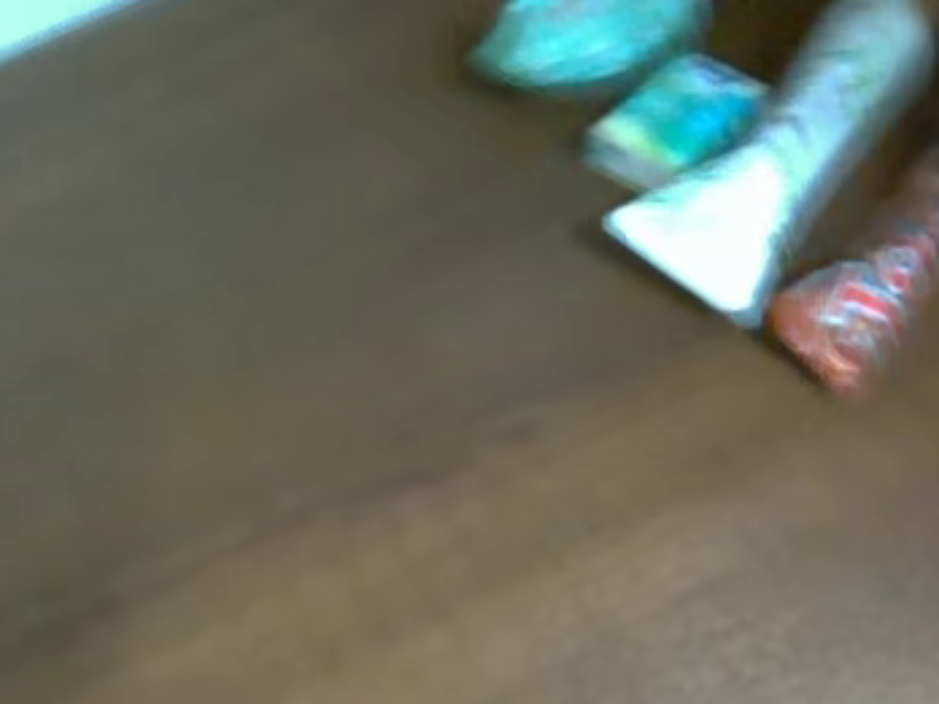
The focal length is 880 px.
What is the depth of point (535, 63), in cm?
47.9
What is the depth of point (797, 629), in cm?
36.0
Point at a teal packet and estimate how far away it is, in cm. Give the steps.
Position in the image: (694, 106)
Edges: (611, 177), (737, 71)
Size in the image = sqrt((737 - 611)^2 + (177 - 71)^2) = 165 px
Actual size: about 8.2 cm
Distance = focal length * actual size / size in the image = 880 * 8.2 / 165 = 43.7 cm
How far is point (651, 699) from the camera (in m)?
0.355
